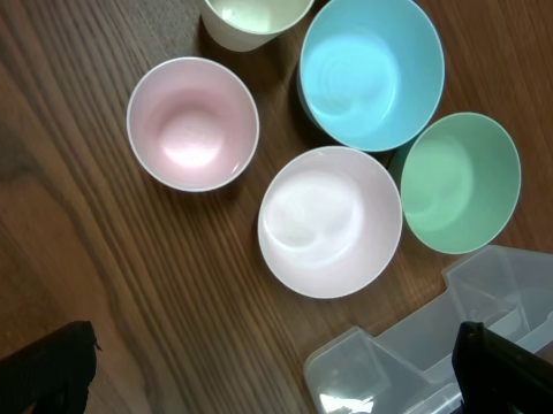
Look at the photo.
The distance separating the light blue cup from the fingertips is twenty-nine centimetres.
